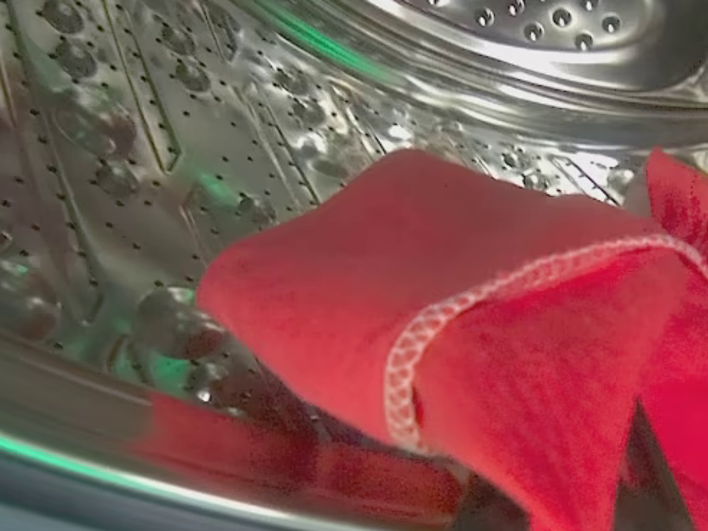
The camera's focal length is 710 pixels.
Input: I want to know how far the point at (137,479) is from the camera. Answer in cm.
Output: 15.4 cm
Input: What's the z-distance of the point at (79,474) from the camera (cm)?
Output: 15.3 cm
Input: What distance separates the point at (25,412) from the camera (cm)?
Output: 15.9 cm
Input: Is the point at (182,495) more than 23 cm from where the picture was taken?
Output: no
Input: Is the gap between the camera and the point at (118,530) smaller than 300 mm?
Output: yes
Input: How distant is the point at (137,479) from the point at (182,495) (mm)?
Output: 9 mm
